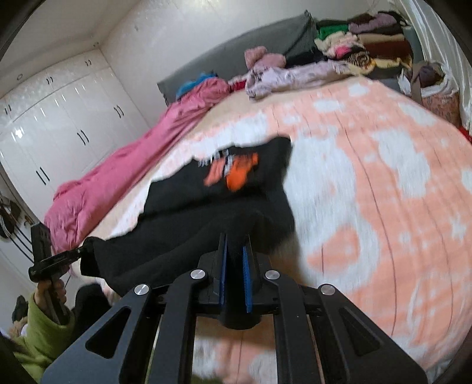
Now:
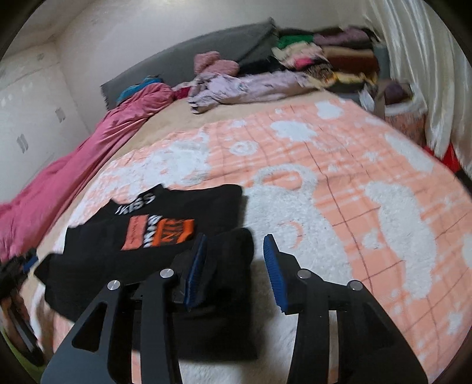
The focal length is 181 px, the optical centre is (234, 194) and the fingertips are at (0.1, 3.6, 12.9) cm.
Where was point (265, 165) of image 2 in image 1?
[306, 127]
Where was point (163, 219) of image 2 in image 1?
[238, 156]
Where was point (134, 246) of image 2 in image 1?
[215, 180]
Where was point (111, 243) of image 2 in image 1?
[193, 186]
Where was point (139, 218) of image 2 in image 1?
[218, 162]
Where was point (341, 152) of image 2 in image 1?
[359, 115]
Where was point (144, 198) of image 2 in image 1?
[221, 152]
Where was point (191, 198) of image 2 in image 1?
[255, 148]
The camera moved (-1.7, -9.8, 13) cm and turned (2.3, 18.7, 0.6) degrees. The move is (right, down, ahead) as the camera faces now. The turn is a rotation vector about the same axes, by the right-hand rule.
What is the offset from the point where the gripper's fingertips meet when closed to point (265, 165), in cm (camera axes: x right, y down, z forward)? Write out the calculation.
Match in image 1: (306, 127)
Lens distortion: too large to triangulate
Depth: about 30.5 cm
Right of the camera = (x - centre x) * depth / focal length = (265 - 234) * 30.5 / 181 = 5.2 cm
Down from the camera = (y - centre y) * depth / focal length = (165 - 194) * 30.5 / 181 = -4.9 cm
From the fingertips = (right, down, depth) - fingertips = (5.2, -4.9, 30.5) - (0.1, 3.6, 12.9) = (5.1, -8.5, 17.6) cm
Between the fingers? no
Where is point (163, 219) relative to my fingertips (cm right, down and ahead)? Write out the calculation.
Match in image 1: (238, 156)
Lens distortion: small
With the camera's turn undone = (238, 156) rotated by (-2.3, -18.7, -0.6) degrees = (177, 162)
Shift in y = 162 - 219 = -57 px
Pixels from centre = 162 - 194 = -32 px
Depth = (focal length * move down - pixels from centre * move ahead) / shift = (181 * (-9.8) - (-32) * 13) / (-57) = (-1773.8 - (-416)) / (-57) = -1357.8 / (-57) = 23.8 cm
Right of the camera: about -9.9 cm
Down from the camera: about 3.6 cm
From the fingertips = (right, down, depth) - fingertips = (-9.9, 3.6, 23.8) - (0.1, 3.6, 12.9) = (-10.0, 0.0, 10.9) cm
Between the fingers? no
